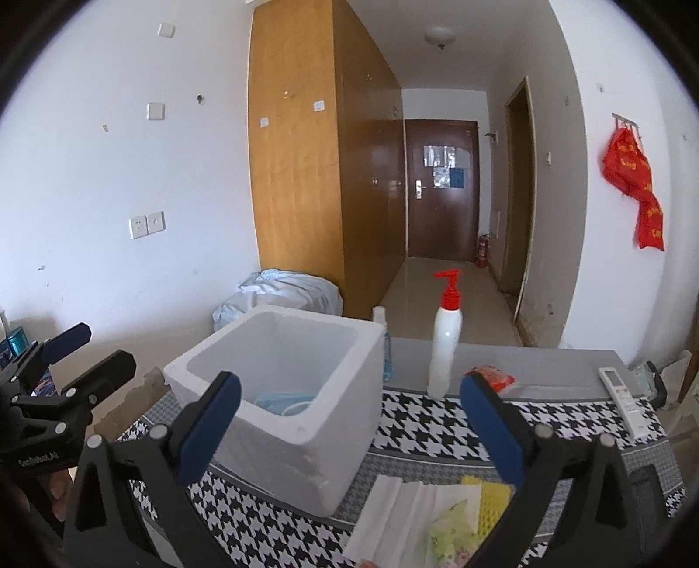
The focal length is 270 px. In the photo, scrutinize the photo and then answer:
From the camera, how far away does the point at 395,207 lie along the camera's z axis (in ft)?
9.251

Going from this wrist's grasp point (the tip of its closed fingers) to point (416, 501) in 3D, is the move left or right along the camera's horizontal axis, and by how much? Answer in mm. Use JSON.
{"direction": "right", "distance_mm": 71}

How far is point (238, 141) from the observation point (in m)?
1.280

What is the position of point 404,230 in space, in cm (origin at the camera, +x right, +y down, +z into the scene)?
(74.6, -92.7, 356.1)

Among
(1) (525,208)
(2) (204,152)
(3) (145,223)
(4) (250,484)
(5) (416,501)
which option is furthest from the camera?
(1) (525,208)

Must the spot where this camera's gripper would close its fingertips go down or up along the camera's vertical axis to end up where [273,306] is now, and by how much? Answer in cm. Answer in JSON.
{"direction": "up", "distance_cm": 2.4}

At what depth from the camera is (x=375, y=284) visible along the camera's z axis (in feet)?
7.344

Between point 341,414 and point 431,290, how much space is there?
2653 mm

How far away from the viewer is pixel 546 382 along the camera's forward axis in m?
0.370

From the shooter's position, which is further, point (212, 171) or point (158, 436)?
point (212, 171)

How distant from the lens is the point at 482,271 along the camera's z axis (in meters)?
3.212

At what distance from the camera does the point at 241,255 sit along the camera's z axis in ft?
4.931

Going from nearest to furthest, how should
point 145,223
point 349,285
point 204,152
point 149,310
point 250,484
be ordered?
point 250,484 → point 145,223 → point 149,310 → point 204,152 → point 349,285

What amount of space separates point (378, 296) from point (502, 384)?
2.002 meters

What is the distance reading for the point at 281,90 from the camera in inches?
45.87

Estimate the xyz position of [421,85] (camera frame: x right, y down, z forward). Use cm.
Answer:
(98.1, -291.4, 274.0)

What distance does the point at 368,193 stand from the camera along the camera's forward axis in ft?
5.912

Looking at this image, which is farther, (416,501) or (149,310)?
(149,310)

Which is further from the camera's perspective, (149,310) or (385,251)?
(385,251)

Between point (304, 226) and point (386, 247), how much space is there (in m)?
1.217

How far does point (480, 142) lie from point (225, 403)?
3951 millimetres

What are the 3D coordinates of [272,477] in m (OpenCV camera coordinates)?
(-0.073, 0.169, 0.203)

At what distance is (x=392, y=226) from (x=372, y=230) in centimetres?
81.9

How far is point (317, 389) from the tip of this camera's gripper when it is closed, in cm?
24.1

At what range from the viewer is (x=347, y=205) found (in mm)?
1447

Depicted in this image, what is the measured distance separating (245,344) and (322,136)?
1.294 m

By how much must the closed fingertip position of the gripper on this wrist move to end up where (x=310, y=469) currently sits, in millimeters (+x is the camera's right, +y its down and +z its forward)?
(-31, 92, 40)
